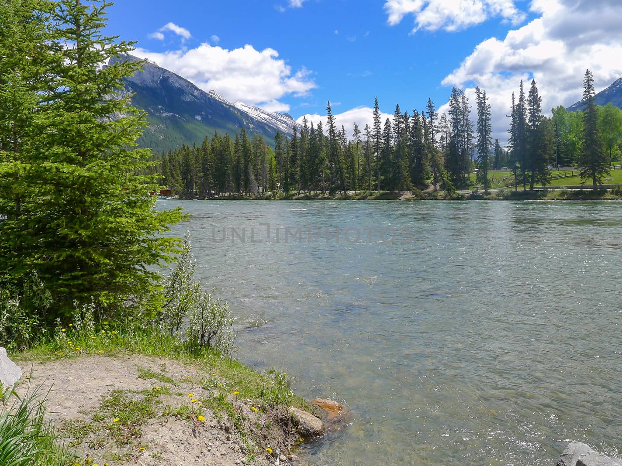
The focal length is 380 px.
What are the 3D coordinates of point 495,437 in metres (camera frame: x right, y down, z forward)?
(2.86, 3.18, 5.92)

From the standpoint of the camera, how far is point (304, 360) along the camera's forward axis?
8632mm

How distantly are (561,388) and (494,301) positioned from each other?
17.0 ft

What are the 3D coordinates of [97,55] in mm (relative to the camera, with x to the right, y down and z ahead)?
(-5035, -4188, 9025)

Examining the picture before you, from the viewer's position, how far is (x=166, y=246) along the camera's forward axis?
881 cm

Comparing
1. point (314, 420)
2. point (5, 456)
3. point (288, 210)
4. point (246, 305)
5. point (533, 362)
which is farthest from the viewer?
point (288, 210)

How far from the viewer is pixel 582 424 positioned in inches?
242

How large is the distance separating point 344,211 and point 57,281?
4350cm

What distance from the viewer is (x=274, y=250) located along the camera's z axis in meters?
22.6

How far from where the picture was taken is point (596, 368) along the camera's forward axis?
308 inches

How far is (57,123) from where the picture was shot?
7.93 m

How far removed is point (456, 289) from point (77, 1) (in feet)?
45.1

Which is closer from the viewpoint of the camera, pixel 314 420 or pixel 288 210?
pixel 314 420

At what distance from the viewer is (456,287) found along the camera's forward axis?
45.1ft

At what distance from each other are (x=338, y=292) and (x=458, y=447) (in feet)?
26.7

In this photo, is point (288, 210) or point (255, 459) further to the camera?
point (288, 210)

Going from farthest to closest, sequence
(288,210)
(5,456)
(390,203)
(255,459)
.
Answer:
(390,203), (288,210), (255,459), (5,456)

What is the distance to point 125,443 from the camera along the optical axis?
4257 mm

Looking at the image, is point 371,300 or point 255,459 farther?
point 371,300

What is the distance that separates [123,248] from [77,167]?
6.53 feet

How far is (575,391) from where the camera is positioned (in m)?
7.09

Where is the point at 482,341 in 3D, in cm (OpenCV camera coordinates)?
(417, 265, 932)

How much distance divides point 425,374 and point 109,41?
34.1 feet
